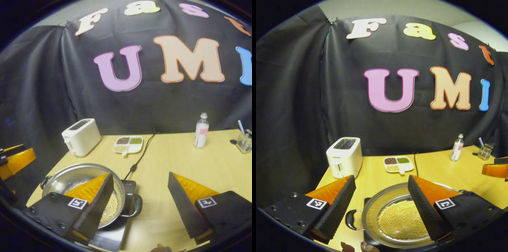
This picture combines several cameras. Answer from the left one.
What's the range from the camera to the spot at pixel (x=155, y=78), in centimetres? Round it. 53 cm
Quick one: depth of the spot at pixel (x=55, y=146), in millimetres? 629 mm
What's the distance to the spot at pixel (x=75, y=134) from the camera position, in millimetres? 491 mm
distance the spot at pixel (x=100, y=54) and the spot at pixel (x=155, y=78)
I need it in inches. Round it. 15 in
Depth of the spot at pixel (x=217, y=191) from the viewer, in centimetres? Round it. 22 cm
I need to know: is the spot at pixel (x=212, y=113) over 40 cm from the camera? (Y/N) Y
